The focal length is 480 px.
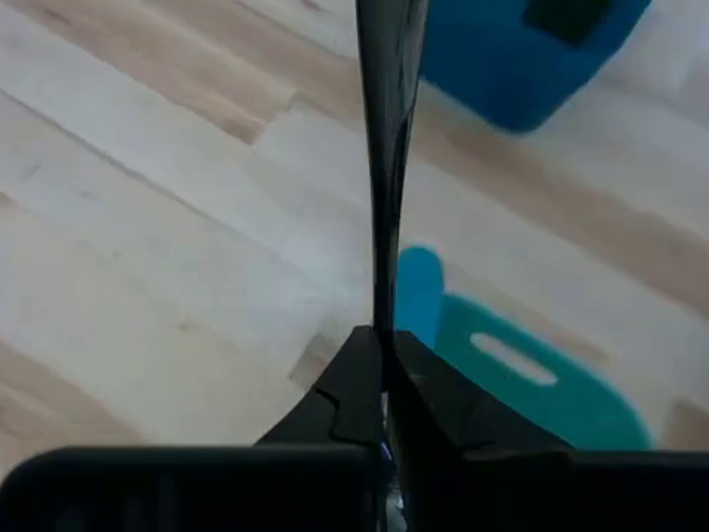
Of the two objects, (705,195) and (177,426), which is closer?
(177,426)

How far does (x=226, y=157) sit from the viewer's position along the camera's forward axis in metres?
0.244

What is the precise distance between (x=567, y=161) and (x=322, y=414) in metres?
0.249

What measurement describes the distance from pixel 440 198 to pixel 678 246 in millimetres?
129

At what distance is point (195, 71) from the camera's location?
26.0 cm

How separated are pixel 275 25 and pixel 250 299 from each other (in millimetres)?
166

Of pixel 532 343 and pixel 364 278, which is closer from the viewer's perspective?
pixel 532 343

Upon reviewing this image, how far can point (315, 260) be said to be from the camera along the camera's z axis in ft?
0.754

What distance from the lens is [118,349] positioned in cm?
20.4

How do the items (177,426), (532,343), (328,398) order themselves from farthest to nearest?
1. (177,426)
2. (532,343)
3. (328,398)

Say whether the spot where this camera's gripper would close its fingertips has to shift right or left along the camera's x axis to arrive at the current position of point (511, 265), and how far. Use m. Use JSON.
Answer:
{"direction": "right", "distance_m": 0.071}

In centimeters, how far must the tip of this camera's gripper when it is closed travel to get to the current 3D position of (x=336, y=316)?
11.3

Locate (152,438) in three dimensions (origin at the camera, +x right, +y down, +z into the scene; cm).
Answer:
(-8.3, 7.0, 19.3)

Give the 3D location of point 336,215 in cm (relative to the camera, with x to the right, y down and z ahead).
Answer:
(-0.9, -2.5, 24.0)

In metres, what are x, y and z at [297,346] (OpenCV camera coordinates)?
(-0.026, 0.036, 0.214)

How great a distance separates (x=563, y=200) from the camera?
0.259 meters

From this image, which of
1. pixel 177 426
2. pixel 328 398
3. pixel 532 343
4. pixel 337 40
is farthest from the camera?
pixel 337 40

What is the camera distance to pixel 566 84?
226 mm

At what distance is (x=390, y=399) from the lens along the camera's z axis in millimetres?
89

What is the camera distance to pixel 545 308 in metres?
0.235

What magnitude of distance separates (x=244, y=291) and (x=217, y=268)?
0.017 metres

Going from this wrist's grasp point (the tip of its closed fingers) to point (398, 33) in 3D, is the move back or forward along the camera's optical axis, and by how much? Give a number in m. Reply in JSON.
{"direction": "back", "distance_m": 0.018}

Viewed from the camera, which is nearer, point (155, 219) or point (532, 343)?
point (532, 343)

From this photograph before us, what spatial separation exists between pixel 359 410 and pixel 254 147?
8.07 inches

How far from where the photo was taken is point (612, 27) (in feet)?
0.697

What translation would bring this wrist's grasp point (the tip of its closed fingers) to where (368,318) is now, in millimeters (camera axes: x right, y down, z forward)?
(-1, 5, 113)

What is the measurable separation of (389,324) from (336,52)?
0.720 feet
